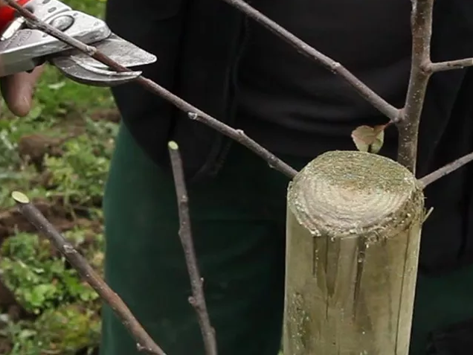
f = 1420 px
Tell me if the curved cutting blade at (100,70) is farther away than the thin branch at (88,48).
1: Yes
2: No
1
Tell me if the spot at pixel (391,85) is farther away than the pruning shears.
1: Yes
2: No
1
Give me the depth of the spot at pixel (157,140).
1: 114 centimeters
2: 852 centimeters
3: 436 centimeters
4: 223 centimeters
1
